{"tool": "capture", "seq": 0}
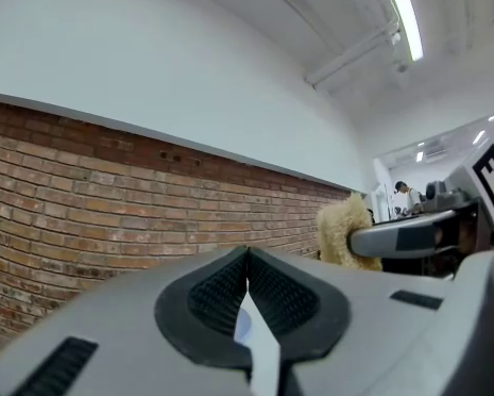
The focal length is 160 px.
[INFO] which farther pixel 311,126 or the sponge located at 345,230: pixel 311,126
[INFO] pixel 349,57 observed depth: 1.41 m
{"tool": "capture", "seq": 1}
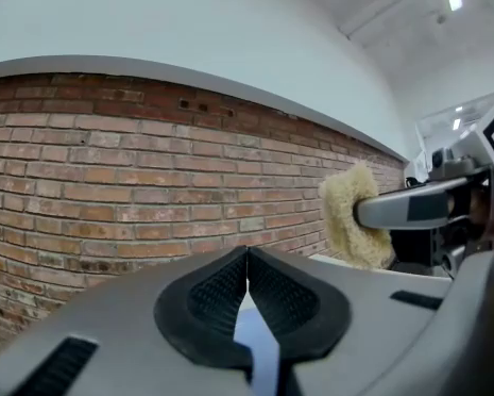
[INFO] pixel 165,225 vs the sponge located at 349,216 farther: pixel 165,225
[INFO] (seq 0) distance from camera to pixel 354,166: 2.33 m
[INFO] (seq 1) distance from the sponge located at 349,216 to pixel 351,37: 2.55 m
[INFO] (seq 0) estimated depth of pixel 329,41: 1.43 m
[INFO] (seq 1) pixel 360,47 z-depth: 1.40 m
